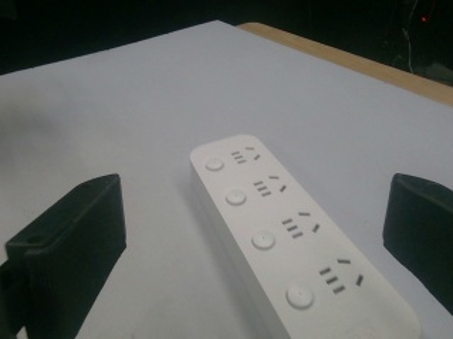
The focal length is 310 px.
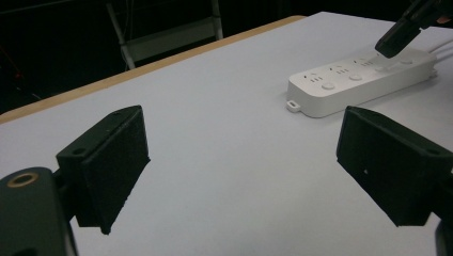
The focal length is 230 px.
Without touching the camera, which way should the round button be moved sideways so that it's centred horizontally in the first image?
Left.
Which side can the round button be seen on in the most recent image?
Right.
